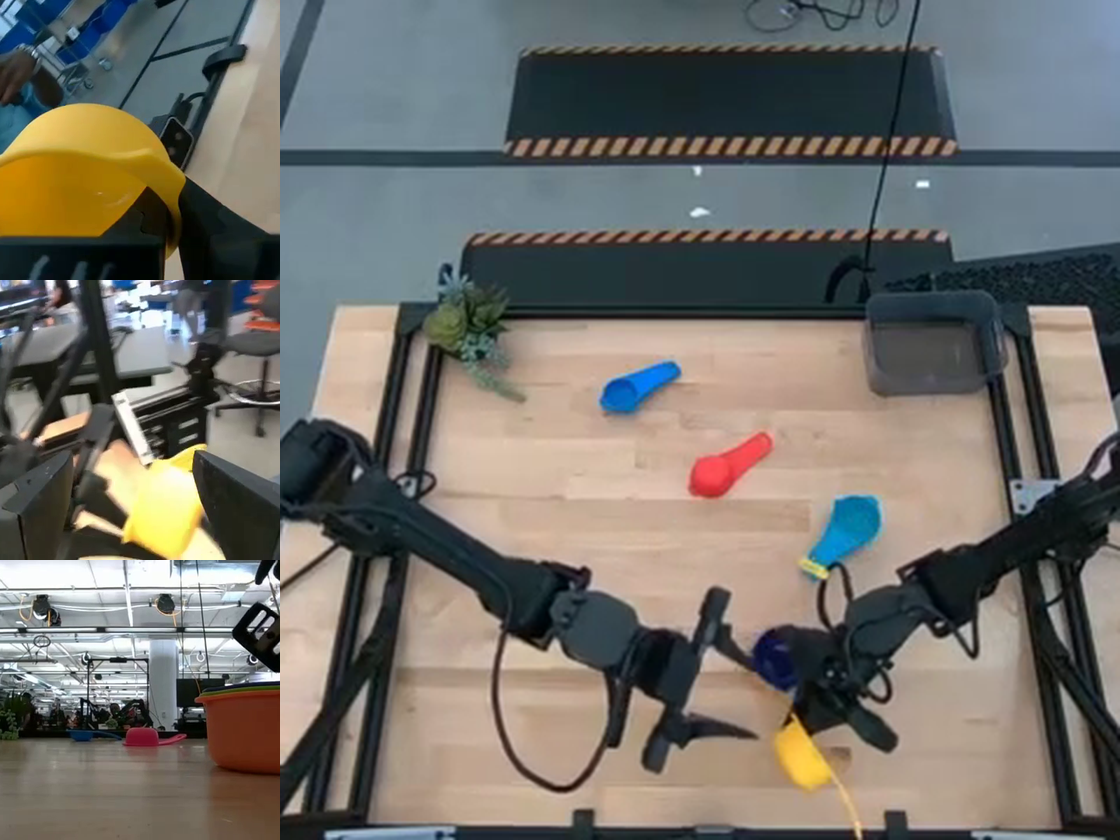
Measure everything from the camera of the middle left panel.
- gripper translation to the cup at (165, 505) (inches; positive means right and down and forward): [1.1, 2.3, 1.9]
